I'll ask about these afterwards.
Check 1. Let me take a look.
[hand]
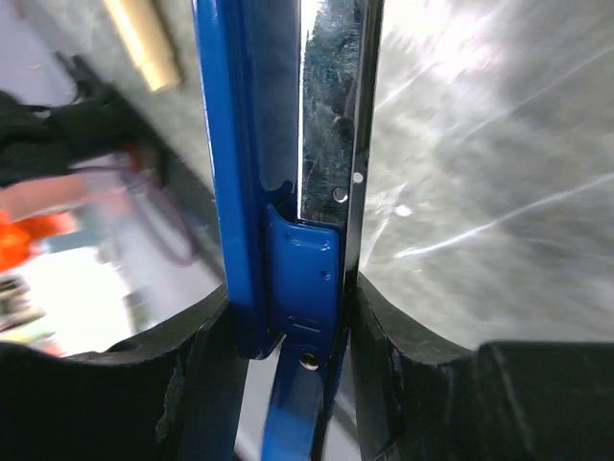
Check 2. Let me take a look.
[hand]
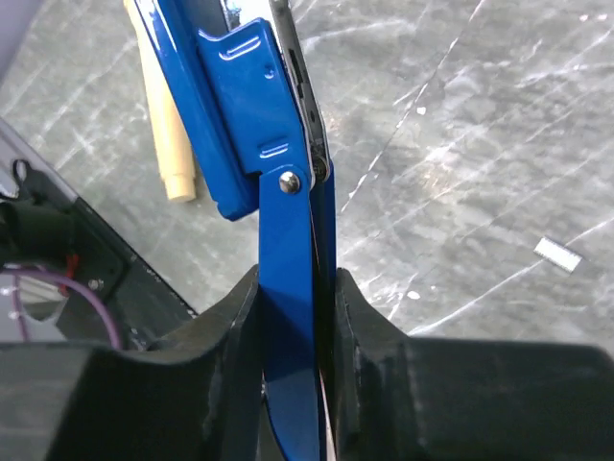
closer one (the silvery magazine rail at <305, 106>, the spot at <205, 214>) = The silvery magazine rail at <305, 106>
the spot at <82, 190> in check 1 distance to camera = 73.2 cm
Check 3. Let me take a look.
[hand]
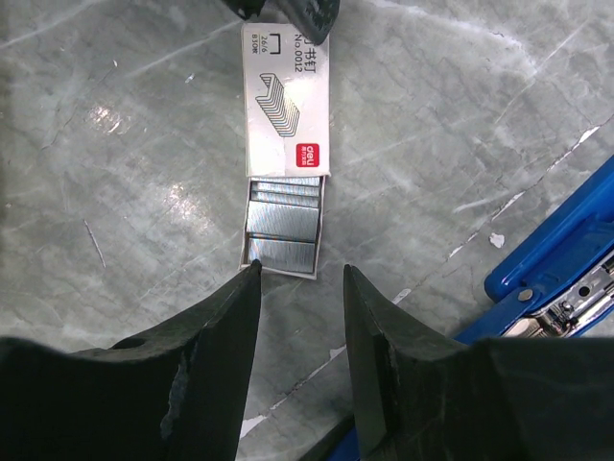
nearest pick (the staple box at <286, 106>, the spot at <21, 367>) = The spot at <21, 367>
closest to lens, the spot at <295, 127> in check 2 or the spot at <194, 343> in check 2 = The spot at <194, 343> in check 2
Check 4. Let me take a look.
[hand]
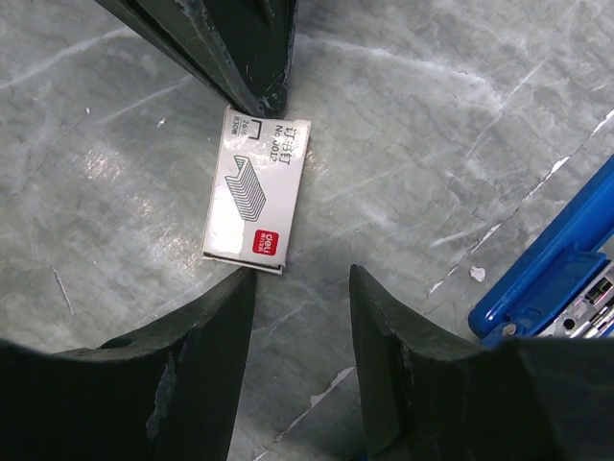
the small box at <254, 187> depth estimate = 14.4 cm
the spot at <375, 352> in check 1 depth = 6.7 cm
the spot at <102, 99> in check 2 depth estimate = 43.0 cm
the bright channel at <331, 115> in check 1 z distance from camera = 9.0 cm
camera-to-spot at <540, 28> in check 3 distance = 14.9 cm
